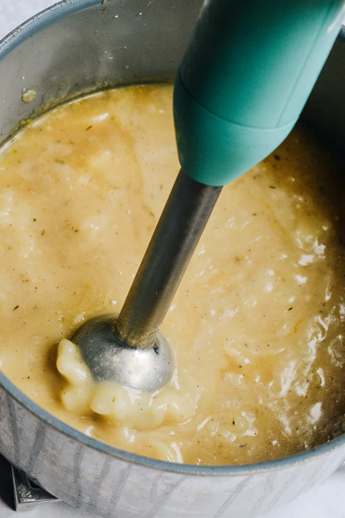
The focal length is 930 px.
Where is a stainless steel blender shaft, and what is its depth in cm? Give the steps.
Location: (166, 261)
Edge pixels: (130, 343), (198, 182)
Apparent size = sqrt((198 - 130)^2 + (343 - 182)^2) = 175 px
Actual size ≈ 11.5 cm
Distance from the camera = focal length * actual size / apparent size = 930 * 11.5 / 175 = 61.1 cm
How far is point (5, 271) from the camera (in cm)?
78.9
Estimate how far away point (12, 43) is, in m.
0.725
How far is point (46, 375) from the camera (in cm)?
73.7
